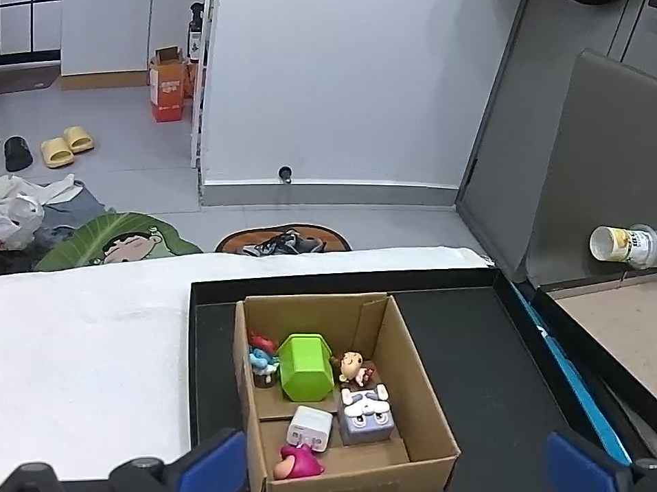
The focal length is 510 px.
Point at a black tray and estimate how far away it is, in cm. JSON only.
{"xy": [501, 389], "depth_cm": 58.8}
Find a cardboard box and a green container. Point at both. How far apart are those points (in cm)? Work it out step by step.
Cardboard box: at (398, 476), depth ≈ 37.9 cm
Green container: at (303, 355), depth ≈ 49.6 cm
Difference in the image plane ≈ 12.6 cm
Depth difference = 49.6 − 37.9 = 11.7 cm
Straight-line distance = √(difference in the image plane² + depth difference²) = √(12.6² + 11.7²) = 17.2 cm
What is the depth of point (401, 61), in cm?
145.5
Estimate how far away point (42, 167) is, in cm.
151.8
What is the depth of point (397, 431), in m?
0.50
